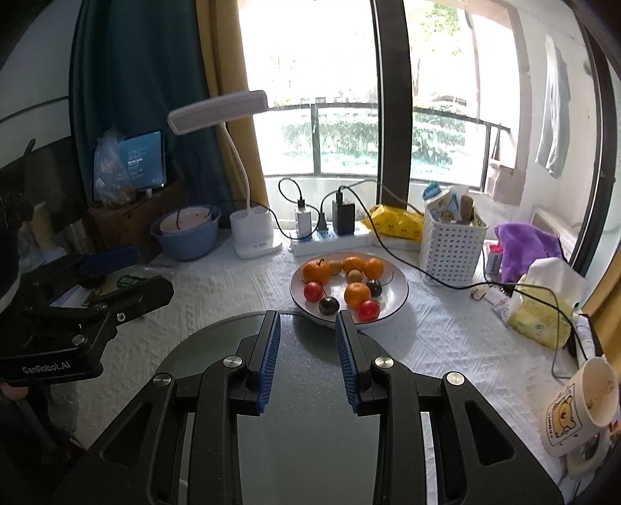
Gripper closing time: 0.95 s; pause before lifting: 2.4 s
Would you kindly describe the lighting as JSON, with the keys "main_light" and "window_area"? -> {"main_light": "daylight from the window", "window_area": "very bright and partly overexposed"}
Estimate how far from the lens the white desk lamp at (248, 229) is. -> About 50 cm.
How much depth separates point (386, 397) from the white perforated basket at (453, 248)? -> Roughly 26 cm.
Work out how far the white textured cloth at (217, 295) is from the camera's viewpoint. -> 38 cm from the camera.
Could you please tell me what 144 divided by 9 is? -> 144 divided by 9 is 16.
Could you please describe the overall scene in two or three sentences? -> A table by a bright window is covered with a white textured cloth and holds a plate of small round produce, a desk lamp, a basket, a mug and several cables. Black gripper jaws reach in from the bottom of the view, and another dark mechanical device is at the left. Dark teal and yellow curtains hang beside the window.
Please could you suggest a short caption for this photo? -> Gripper jaws face a plate of colourful produce on a cluttered table by a sunny window.
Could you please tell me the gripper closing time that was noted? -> 0.95 s
